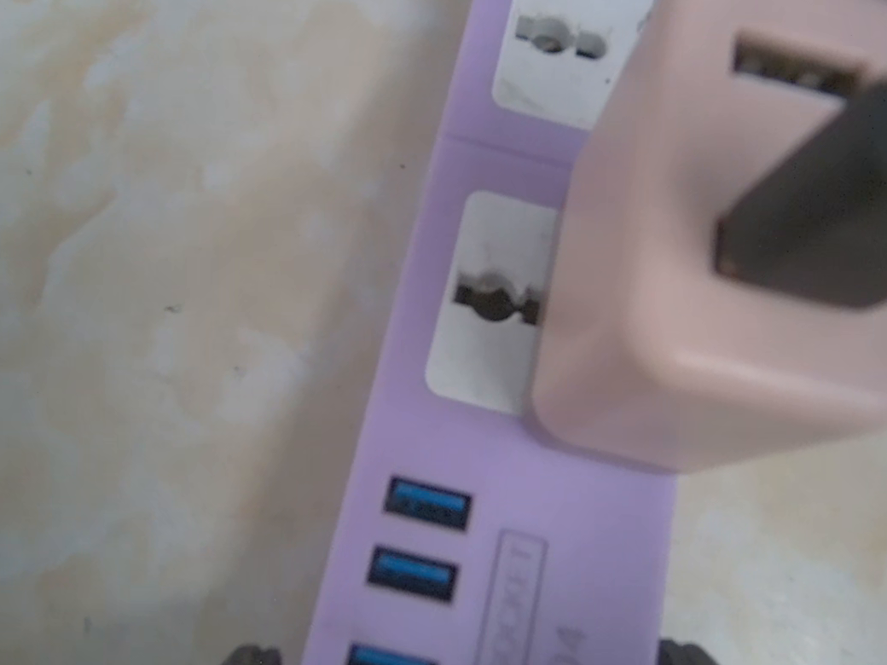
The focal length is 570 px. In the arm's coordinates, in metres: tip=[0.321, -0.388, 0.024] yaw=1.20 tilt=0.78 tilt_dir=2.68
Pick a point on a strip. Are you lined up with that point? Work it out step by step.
Strip: at (586, 572)
Going straight down, the gripper lands at: (438, 639)
Offset right in the picture ≈ 0.019 m
Offset up in the picture ≈ 0.013 m
Picture right, in the arm's axes = (cos(yaw), sin(yaw)) = (cos(1.20), sin(1.20)) = (0.362, 0.932)
Picture up, in the arm's axes = (-sin(yaw), cos(yaw)) = (-0.932, 0.362)
Move = offset right × picture right + offset up × picture up = 0.019 × (0.362, 0.932) + 0.013 × (-0.932, 0.362) = (-0.005, 0.022) m
New position = tip + move = (0.321, -0.388) + (-0.005, 0.022) = (0.316, -0.366) m
Distance to move = √((-0.005)² + 0.022²) = 0.023 m
Lined up (within 0.02 m)? 0.023 ≥ 0.02, so no
